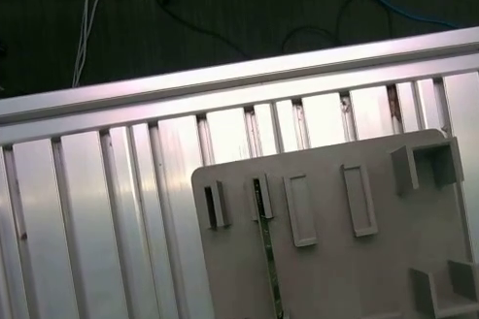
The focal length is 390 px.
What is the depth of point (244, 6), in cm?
112.7
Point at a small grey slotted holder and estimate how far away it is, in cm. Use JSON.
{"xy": [376, 270], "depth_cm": 30.4}
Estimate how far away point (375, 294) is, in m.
0.304
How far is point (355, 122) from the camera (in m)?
0.314
